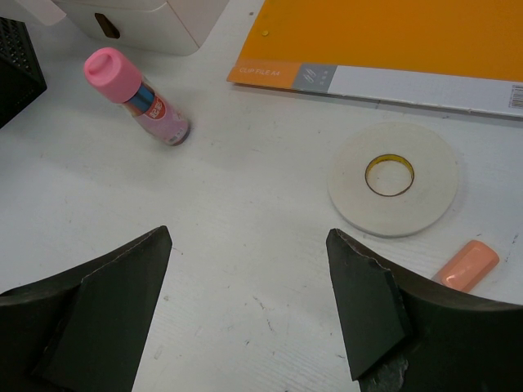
If my eyes are on the small pink-capped bottle located at x=109, y=71 and I'm where the camera is, should I glance right or left to spot the orange-capped marker located at x=471, y=265?
A: left
B: right
Answer:
B: right
Suppose the white tape roll located at x=398, y=216 gets carried past the small pink-capped bottle located at x=109, y=71 to its far side. Would it go left or right across the image?
A: right
B: left
Answer:
B: left
Which direction, right or left, do you sweep the orange-capped marker located at x=471, y=265 to get it closer to the gripper, as the camera sees it?
A: right
B: left
Answer:
B: left
